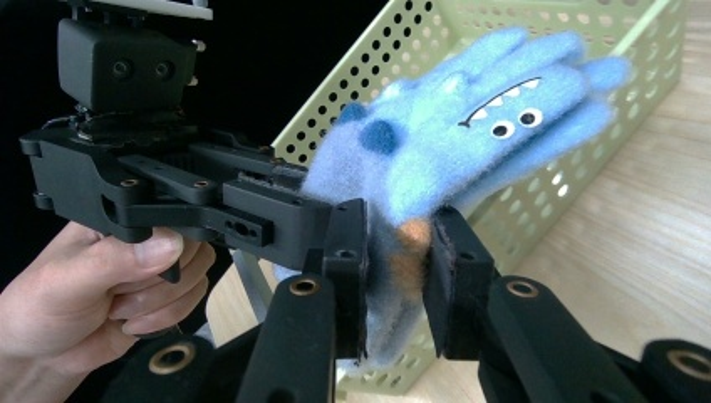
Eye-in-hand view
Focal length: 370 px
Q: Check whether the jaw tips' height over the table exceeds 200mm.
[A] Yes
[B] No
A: [B] No
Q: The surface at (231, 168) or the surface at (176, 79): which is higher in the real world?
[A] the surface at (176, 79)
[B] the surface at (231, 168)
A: [A] the surface at (176, 79)
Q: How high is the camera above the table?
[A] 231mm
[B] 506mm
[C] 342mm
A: [A] 231mm
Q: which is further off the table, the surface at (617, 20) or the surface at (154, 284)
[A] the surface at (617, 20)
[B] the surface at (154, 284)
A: [B] the surface at (154, 284)
